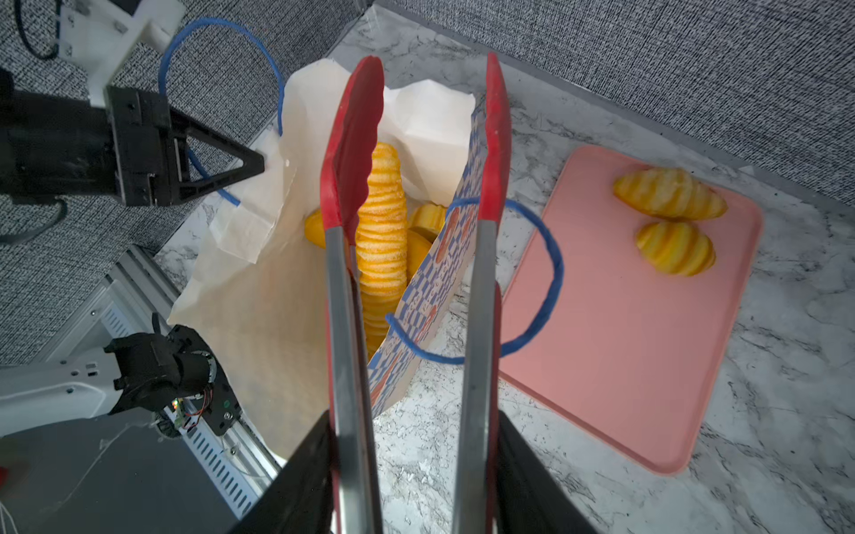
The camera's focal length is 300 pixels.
Question: Poking the pink tray seen at (624, 346) so it moves away from the image's vertical centre line: right or left side?
Answer: left

Question: To find the pink tray seen at (624, 346) in a copy of this photo flipped top-to-bottom, should you look on the left or right?
Answer: right

